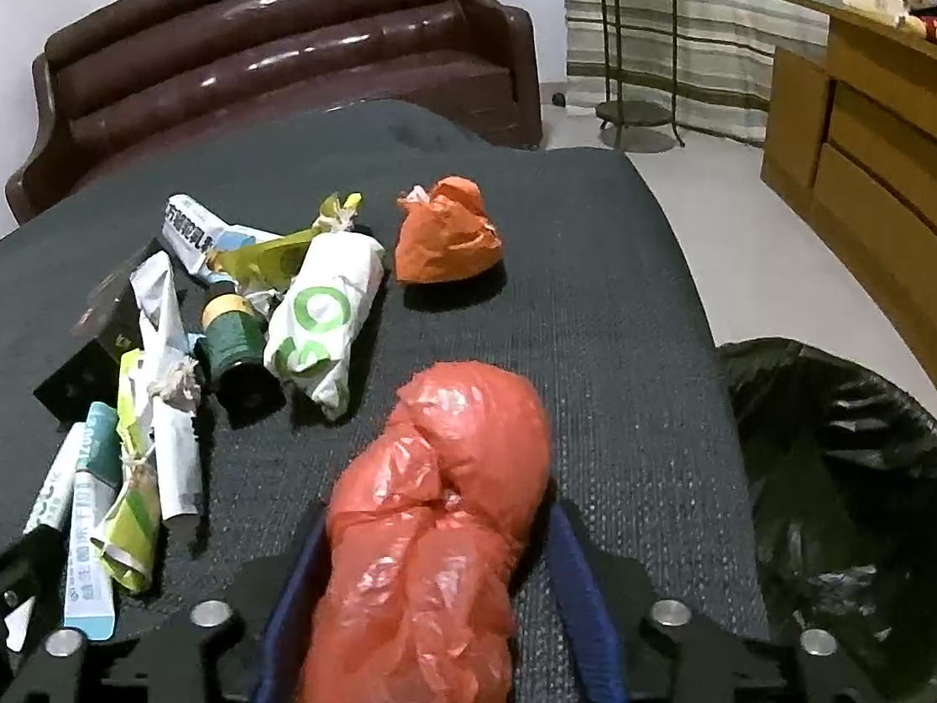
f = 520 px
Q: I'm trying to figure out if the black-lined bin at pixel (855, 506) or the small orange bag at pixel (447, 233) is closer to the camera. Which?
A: Checking the black-lined bin at pixel (855, 506) against the small orange bag at pixel (447, 233), the one with less depth is the small orange bag.
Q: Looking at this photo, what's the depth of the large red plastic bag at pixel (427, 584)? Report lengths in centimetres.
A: Measured from the camera, the large red plastic bag at pixel (427, 584) is 8.6cm away.
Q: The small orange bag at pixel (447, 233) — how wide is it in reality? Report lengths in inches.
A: The span of the small orange bag at pixel (447, 233) from edge to edge is 1.4in.
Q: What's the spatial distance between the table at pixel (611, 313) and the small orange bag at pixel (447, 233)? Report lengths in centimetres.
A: The distance separating the table at pixel (611, 313) and the small orange bag at pixel (447, 233) is roughly 6.7cm.
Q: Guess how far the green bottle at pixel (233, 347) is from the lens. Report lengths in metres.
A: The distance between the lens and the green bottle at pixel (233, 347) is 0.169m.
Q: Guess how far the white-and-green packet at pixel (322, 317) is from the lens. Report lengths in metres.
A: The distance from the camera to the white-and-green packet at pixel (322, 317) is 0.167m.
